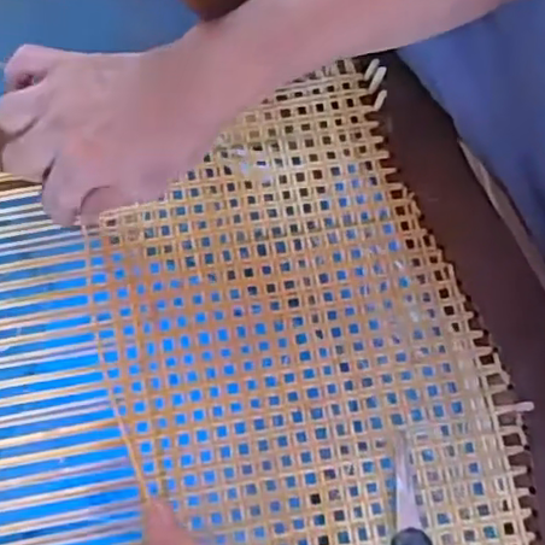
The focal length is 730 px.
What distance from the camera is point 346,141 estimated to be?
1.752 ft

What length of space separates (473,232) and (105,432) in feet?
0.94

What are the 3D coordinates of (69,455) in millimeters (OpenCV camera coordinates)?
(-131, 116, 468)

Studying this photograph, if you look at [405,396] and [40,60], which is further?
[405,396]

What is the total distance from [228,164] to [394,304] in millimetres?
151

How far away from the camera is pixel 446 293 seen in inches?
20.47

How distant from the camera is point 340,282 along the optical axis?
512 millimetres

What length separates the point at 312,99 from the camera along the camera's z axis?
539 millimetres

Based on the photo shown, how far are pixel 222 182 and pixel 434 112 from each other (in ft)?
0.54

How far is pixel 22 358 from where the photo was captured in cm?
47.7

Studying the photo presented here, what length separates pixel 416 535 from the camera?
0.47 meters

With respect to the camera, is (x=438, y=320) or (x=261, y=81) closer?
(x=261, y=81)

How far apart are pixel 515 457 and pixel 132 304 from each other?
26.8 centimetres

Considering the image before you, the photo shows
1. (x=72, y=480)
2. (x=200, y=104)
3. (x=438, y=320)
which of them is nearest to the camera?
(x=200, y=104)

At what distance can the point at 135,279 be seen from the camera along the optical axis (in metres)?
0.50

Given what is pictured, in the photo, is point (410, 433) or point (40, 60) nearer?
point (40, 60)

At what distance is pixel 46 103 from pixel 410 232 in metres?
0.27

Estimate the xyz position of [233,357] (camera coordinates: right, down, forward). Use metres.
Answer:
(-0.027, 0.056, 0.493)

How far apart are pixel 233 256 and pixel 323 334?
0.08 meters

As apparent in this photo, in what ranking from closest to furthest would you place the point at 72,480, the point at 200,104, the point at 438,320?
the point at 200,104 < the point at 72,480 < the point at 438,320

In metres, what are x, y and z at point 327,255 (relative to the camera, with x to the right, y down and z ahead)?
(0.037, -0.013, 0.515)

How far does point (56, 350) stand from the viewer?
0.48m

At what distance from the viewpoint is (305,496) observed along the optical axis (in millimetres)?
479
